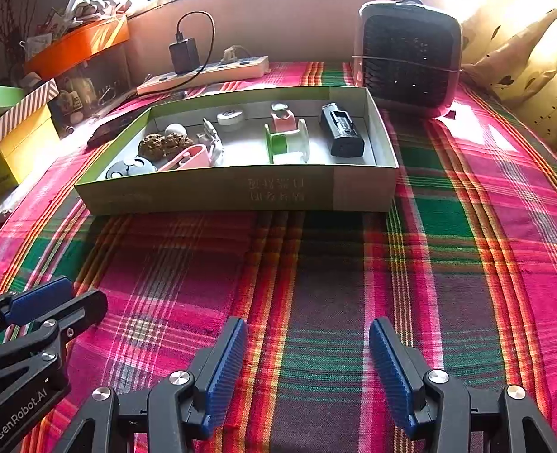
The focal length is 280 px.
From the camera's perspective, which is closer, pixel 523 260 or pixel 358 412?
pixel 358 412

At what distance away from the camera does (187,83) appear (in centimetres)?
44.2

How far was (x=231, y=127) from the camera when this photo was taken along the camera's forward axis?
0.26m

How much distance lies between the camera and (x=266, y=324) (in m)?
0.13

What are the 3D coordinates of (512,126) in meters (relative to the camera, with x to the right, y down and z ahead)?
(0.326, -0.155, 0.274)

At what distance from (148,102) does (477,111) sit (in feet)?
1.77

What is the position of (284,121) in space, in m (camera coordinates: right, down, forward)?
(0.004, -0.091, 0.232)

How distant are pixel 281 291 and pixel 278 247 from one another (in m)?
0.03

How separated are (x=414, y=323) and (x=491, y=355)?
47 mm

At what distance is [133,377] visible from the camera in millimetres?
113

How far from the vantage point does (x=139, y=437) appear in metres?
0.09

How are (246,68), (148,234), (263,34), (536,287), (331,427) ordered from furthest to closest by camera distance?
(263,34)
(246,68)
(148,234)
(536,287)
(331,427)

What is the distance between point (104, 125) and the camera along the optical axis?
0.36 meters

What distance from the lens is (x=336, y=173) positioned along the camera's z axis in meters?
0.15

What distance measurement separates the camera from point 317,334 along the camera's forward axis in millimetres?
121

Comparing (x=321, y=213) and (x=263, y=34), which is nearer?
(x=321, y=213)

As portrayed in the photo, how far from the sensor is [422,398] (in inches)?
2.39

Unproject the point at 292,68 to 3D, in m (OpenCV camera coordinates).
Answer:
(0.020, -0.295, 0.459)

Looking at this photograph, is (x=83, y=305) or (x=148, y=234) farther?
(x=148, y=234)

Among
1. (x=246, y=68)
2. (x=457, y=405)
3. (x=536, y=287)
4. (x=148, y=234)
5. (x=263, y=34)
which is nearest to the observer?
(x=457, y=405)

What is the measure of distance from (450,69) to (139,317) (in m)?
0.34

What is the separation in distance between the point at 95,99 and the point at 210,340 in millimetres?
641

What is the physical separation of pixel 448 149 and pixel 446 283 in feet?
0.51
